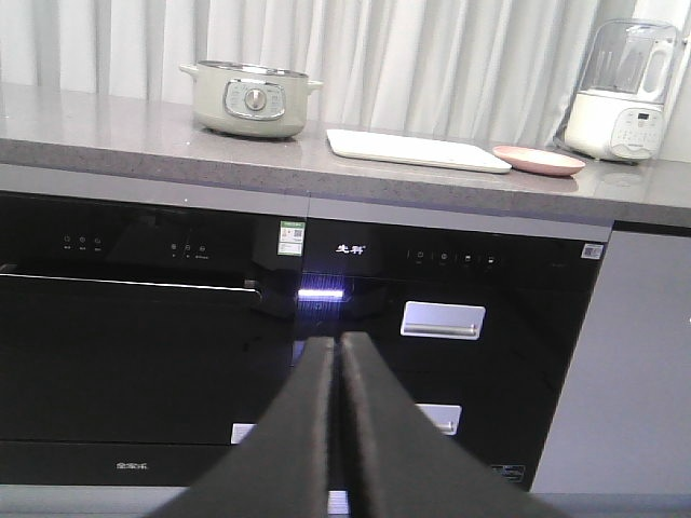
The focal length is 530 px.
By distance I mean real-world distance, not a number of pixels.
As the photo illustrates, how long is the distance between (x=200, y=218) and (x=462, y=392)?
2.134 feet

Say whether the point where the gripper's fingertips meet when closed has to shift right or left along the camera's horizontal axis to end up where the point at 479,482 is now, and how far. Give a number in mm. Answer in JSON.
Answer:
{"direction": "right", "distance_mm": 17}

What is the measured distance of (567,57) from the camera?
1521 millimetres

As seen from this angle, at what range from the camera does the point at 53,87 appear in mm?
1409

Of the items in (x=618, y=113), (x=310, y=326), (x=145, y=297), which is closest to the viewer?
(x=145, y=297)

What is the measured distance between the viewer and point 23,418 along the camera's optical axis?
1.021 metres

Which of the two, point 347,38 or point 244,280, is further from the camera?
point 347,38

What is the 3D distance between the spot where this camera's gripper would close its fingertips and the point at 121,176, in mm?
846

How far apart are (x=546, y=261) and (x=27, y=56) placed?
1.347m

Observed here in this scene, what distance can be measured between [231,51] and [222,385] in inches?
35.38

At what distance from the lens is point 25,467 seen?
106.4cm

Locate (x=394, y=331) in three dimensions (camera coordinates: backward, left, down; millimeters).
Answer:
(-1040, -118, 186)

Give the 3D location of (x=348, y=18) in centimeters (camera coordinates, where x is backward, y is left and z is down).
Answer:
(-146.4, -3.9, -59.5)

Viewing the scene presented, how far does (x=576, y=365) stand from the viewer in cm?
112.2

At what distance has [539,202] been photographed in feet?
3.190

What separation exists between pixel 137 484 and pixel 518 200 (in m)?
0.945

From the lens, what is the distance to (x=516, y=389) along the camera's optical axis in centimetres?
114.0

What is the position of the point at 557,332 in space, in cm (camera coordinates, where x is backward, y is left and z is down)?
(-108.7, -45.2, 19.5)

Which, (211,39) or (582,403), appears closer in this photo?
(582,403)

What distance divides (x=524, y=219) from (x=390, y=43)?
2.416ft

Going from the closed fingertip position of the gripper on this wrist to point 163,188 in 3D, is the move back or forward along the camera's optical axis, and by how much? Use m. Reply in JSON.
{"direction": "forward", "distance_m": 0.774}

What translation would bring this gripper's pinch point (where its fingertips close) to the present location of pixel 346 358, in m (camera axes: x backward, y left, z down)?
(0.045, -0.001, -0.013)

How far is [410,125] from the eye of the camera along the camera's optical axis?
1.584 m

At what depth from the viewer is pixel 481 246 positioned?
996 millimetres

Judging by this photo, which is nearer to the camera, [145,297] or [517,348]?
[145,297]

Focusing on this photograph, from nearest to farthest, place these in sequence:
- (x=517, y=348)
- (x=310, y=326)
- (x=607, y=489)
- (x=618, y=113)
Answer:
(x=310, y=326) → (x=517, y=348) → (x=607, y=489) → (x=618, y=113)

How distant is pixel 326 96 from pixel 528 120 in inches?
24.10
